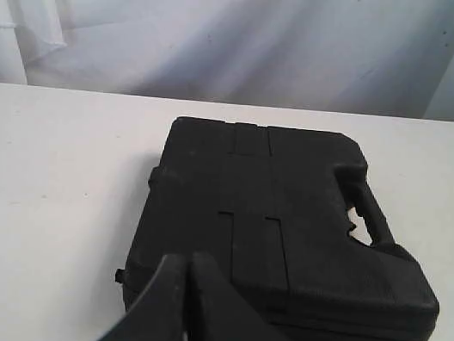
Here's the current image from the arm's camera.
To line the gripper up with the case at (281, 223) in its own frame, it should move 7.6 centimeters right and 7.3 centimeters down.
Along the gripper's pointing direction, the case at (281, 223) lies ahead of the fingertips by 20.6 centimeters.
